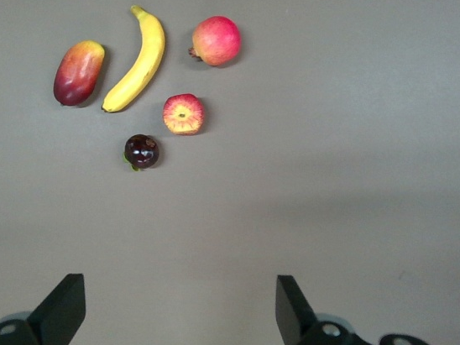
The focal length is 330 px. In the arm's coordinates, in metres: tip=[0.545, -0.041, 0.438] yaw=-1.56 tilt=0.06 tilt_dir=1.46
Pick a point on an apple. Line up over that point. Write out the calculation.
Apple: at (184, 111)
Where the gripper would land: (209, 182)
Gap right in the image ~ -0.037 m
Gap up in the image ~ 0.126 m
Image right, in the arm's axes = (cos(yaw), sin(yaw)) = (cos(-1.56), sin(-1.56)) = (0.011, -1.000)
Image up, in the arm's axes = (-sin(yaw), cos(yaw)) = (1.000, 0.011)
Move = gap right * image right + gap up * image up = -0.037 * (0.011, -1.000) + 0.126 * (1.000, 0.011) = (0.126, 0.038) m
Goal = tip + move = (0.545, -0.041) + (0.126, 0.038) = (0.671, -0.003) m
Distance to move = sqrt(0.126**2 + 0.038**2) = 0.132 m
Lined up before the move (within 0.02 m)? 0.132 >= 0.02, so no
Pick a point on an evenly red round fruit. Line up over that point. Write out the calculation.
Evenly red round fruit: at (216, 37)
Where the gripper would land: (209, 182)
Gap right in the image ~ 0.018 m
Gap up in the image ~ 0.239 m
Image right, in the arm's axes = (cos(yaw), sin(yaw)) = (cos(-1.56), sin(-1.56)) = (0.011, -1.000)
Image up, in the arm's axes = (-sin(yaw), cos(yaw)) = (1.000, 0.011)
Move = gap right * image right + gap up * image up = 0.018 * (0.011, -1.000) + 0.239 * (1.000, 0.011) = (0.239, -0.015) m
Goal = tip + move = (0.545, -0.041) + (0.239, -0.015) = (0.784, -0.056) m
Distance to move = sqrt(0.239**2 + (-0.015)**2) = 0.239 m
Lined up before the move (within 0.02 m)? 0.239 >= 0.02, so no
